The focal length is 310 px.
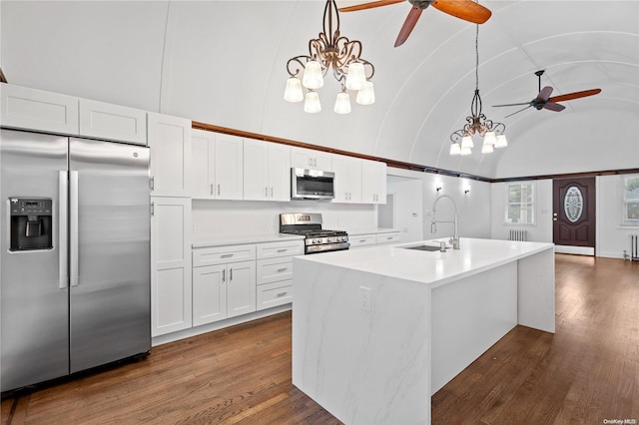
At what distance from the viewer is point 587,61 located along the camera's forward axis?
5.49 meters

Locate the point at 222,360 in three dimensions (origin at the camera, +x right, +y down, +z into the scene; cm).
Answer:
(-84, 129, 272)

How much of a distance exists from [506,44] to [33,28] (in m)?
6.09

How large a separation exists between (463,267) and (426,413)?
84cm

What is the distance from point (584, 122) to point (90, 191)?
36.7 ft

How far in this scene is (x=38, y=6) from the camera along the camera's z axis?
254 centimetres

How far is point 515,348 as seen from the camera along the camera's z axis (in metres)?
2.94

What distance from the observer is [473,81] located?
6.19 metres

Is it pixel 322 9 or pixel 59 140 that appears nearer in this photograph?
pixel 59 140

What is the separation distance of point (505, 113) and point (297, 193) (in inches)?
264

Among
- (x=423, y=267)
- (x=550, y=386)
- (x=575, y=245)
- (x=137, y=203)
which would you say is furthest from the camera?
(x=575, y=245)

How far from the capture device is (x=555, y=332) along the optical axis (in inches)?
130

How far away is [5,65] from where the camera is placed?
2.57 meters

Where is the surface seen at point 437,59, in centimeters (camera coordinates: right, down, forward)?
(196, -255, 521)

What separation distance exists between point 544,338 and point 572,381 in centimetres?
88

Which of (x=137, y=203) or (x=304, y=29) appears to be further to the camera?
(x=304, y=29)

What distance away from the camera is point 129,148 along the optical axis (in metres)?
2.67

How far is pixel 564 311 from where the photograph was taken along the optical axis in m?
3.91

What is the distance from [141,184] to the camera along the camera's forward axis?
2715 millimetres

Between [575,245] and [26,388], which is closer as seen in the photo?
[26,388]

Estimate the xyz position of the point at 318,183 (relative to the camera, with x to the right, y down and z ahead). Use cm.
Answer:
(-2, -46, 488)

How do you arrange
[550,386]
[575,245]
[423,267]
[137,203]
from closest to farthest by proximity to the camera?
[423,267]
[550,386]
[137,203]
[575,245]

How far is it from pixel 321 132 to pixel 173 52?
2410mm
